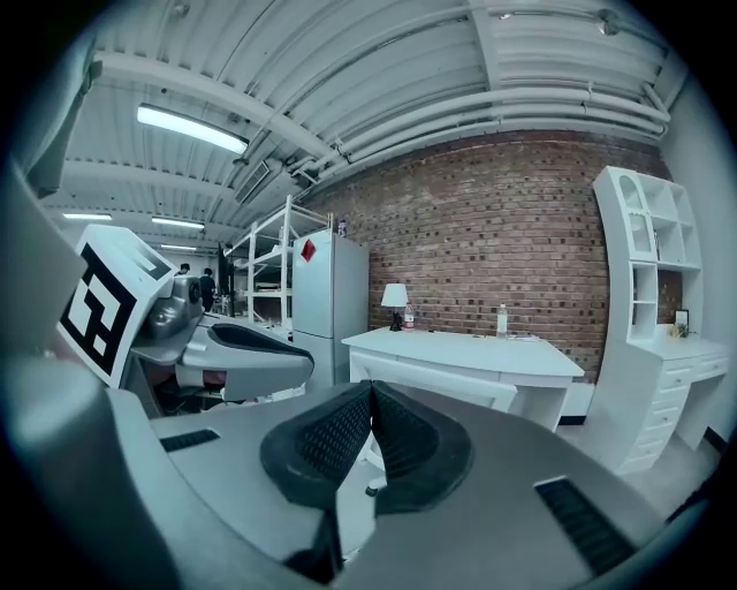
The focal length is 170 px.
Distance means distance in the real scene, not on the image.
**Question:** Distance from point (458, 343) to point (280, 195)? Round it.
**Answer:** 3.1 m

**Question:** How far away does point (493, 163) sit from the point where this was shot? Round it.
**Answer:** 1.1 m

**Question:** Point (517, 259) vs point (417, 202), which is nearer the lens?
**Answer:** point (517, 259)

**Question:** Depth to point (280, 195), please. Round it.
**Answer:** 2.3 m

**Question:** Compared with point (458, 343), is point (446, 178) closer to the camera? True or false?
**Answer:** false

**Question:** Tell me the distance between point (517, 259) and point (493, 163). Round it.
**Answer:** 0.9 m

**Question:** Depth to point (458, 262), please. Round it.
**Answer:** 1.3 m

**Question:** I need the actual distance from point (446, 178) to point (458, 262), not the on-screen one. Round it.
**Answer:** 0.8 m

